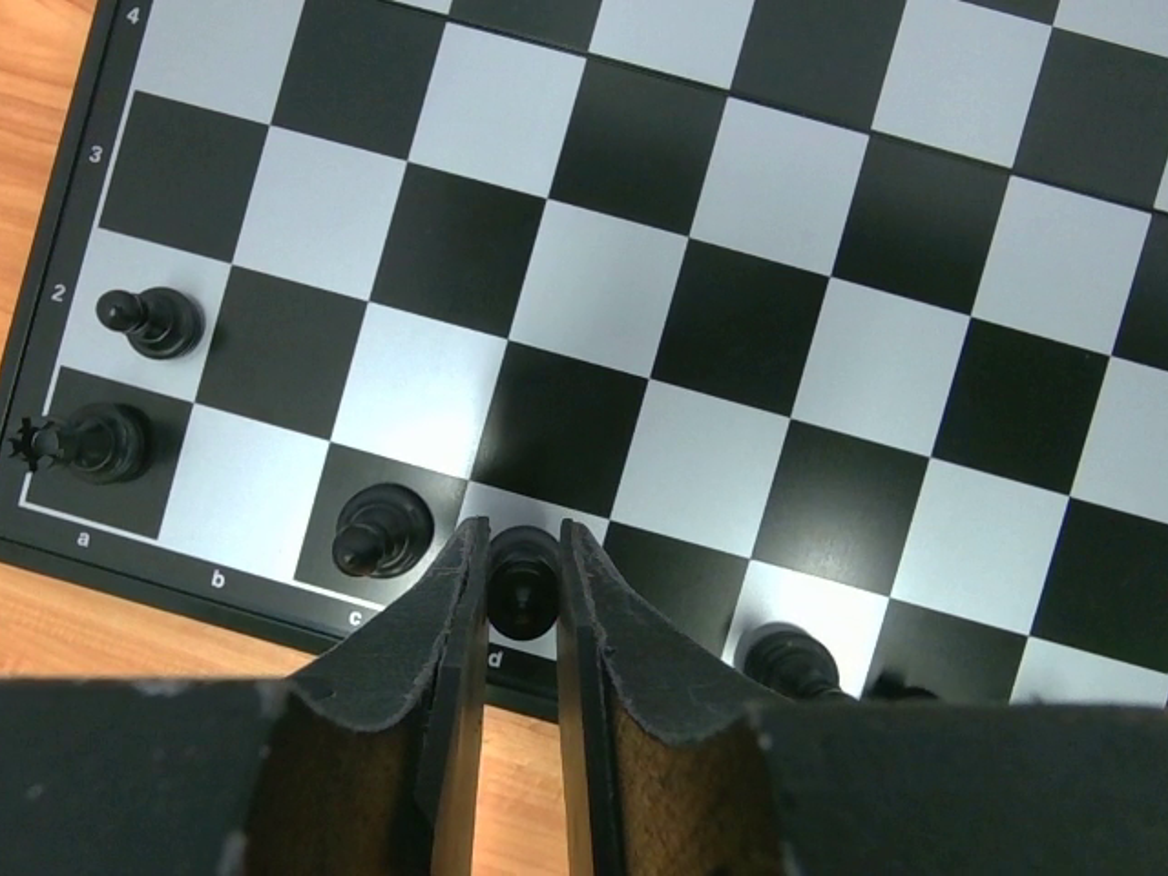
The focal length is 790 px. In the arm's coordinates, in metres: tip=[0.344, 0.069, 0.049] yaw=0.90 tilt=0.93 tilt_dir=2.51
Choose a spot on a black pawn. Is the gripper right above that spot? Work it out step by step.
Black pawn: pixel (154, 318)
Spot straight below the gripper: (526, 534)
Error right in the picture ≈ -0.078 m
Error up in the picture ≈ 0.044 m
Picture right, in the arm's axes = (cos(yaw), sin(yaw)) = (cos(0.90), sin(0.90)) = (0.622, 0.783)
Picture up, in the arm's axes = (-sin(yaw), cos(yaw)) = (-0.783, 0.622)
Move = error right · picture right + error up · picture up = -0.078 · (0.622, 0.783) + 0.044 · (-0.783, 0.622) = (-0.083, -0.034) m
Goal = tip + move = (0.344, 0.069) + (-0.083, -0.034) = (0.261, 0.035) m
Length of the move = √((-0.083)² + (-0.034)²) = 0.090 m
Lined up (within 0.02 m)? 0.090 ≥ 0.02, so no
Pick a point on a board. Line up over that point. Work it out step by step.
Board: pixel (782, 283)
Spot straight below the gripper: (526, 534)
Error right in the picture ≈ 0.053 m
Error up in the picture ≈ 0.054 m
Picture right, in the arm's axes = (cos(yaw), sin(yaw)) = (cos(0.90), sin(0.90)) = (0.622, 0.783)
Picture up, in the arm's axes = (-sin(yaw), cos(yaw)) = (-0.783, 0.622)
Move = error right · picture right + error up · picture up = 0.053 · (0.622, 0.783) + 0.054 · (-0.783, 0.622) = (-0.009, 0.075) m
Goal = tip + move = (0.344, 0.069) + (-0.009, 0.075) = (0.335, 0.144) m
Length of the move = √((-0.009)² + 0.075²) = 0.076 m
Lined up before the move (within 0.02 m)? 0.076 ≥ 0.02, so no
